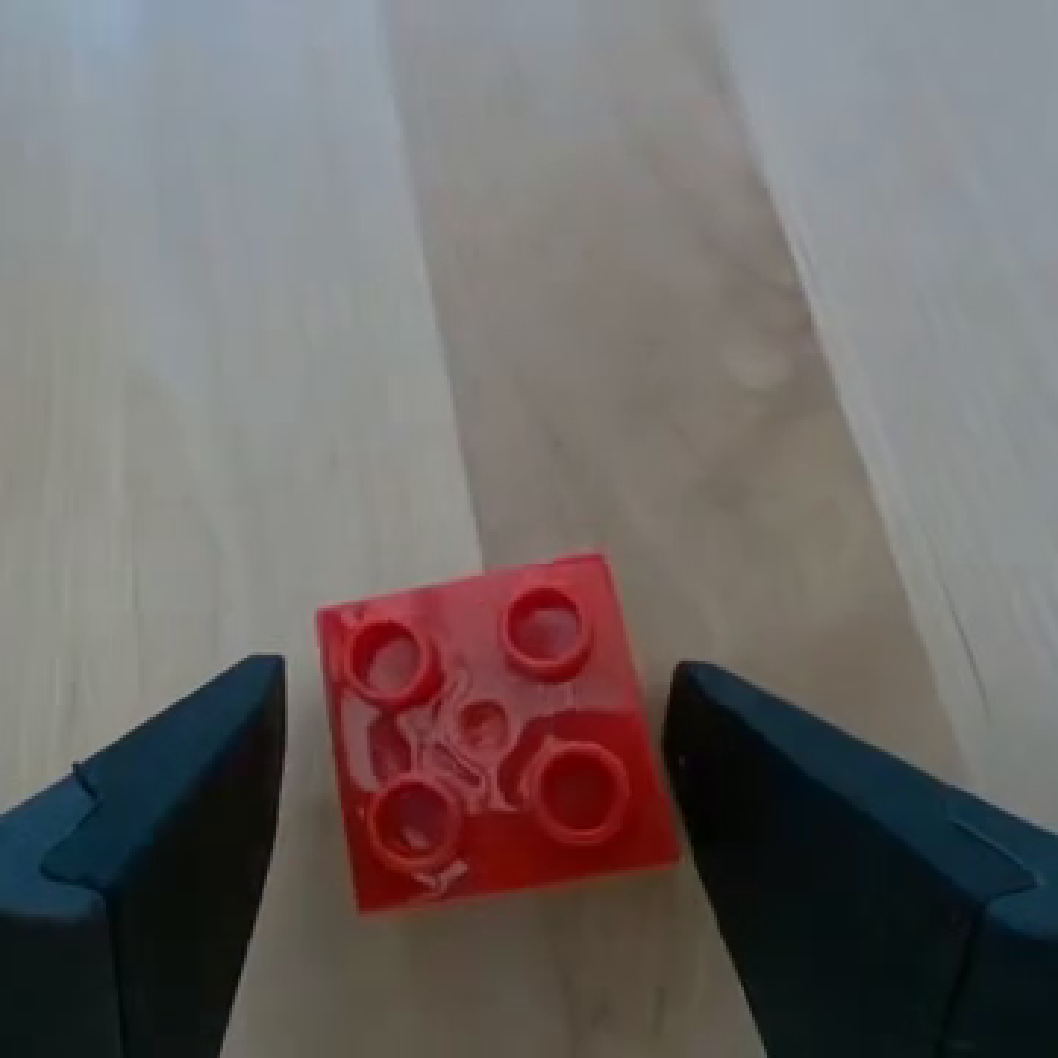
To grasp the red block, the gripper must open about 3 cm.
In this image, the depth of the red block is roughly 9 cm.
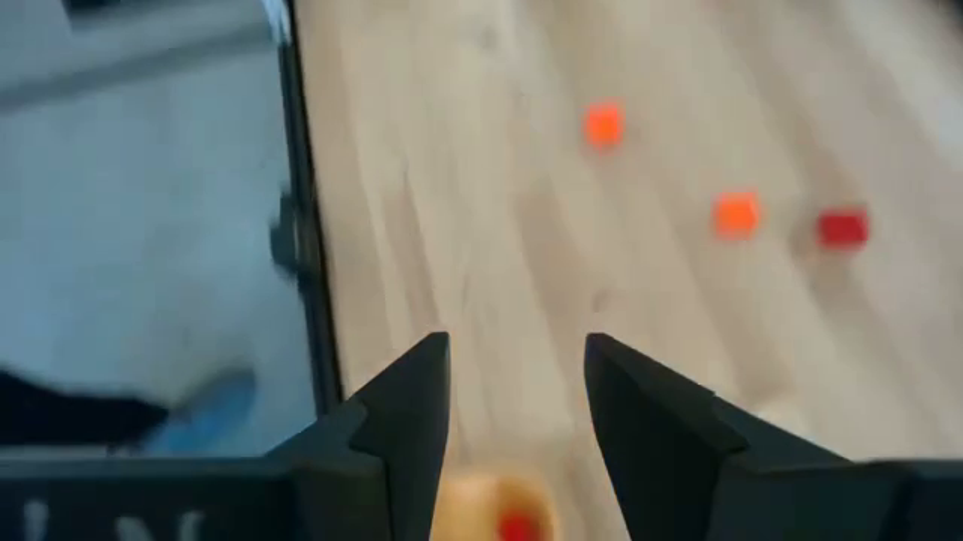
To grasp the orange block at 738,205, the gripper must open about 4 cm.
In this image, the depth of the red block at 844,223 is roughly 44 cm.
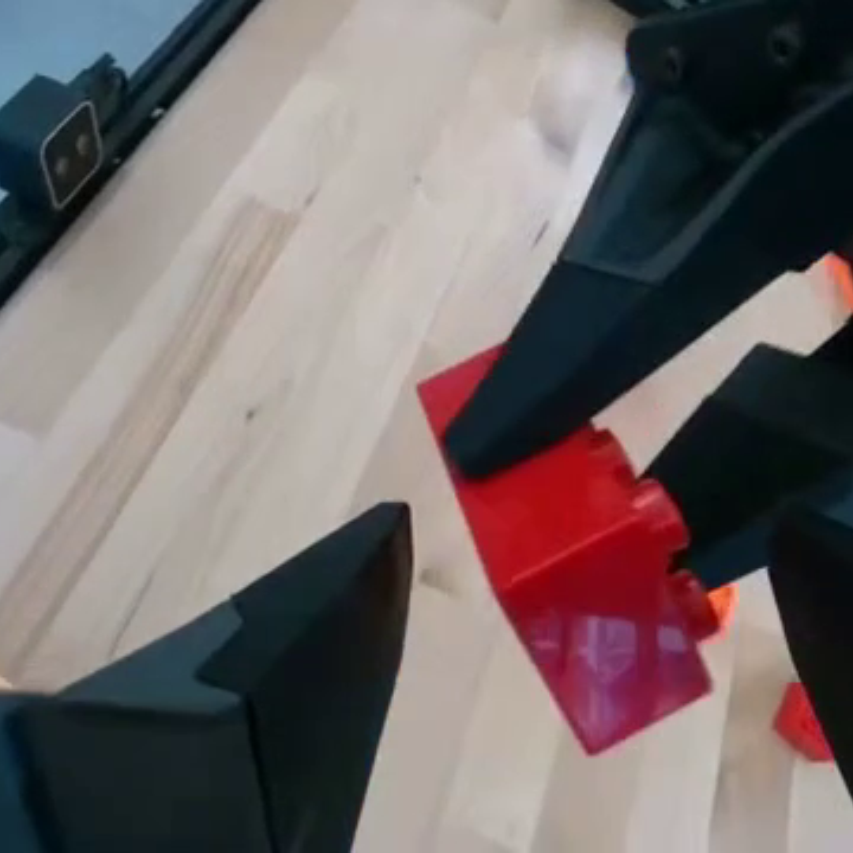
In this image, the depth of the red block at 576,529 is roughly 9 cm.
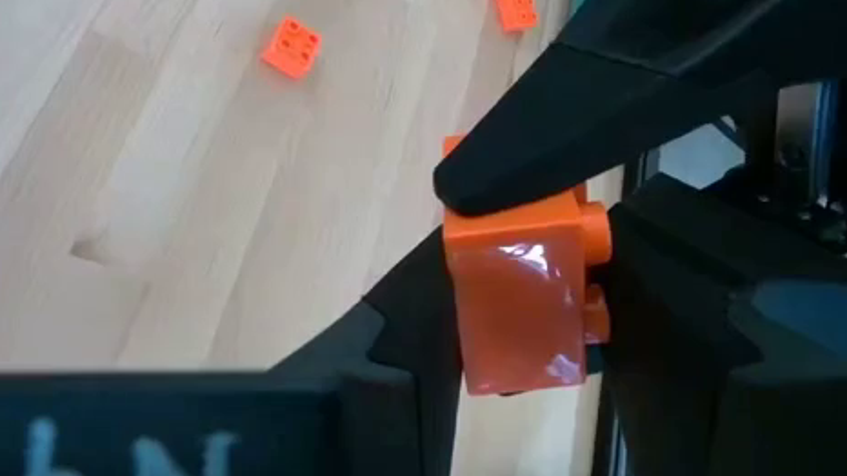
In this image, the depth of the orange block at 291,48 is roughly 43 cm.
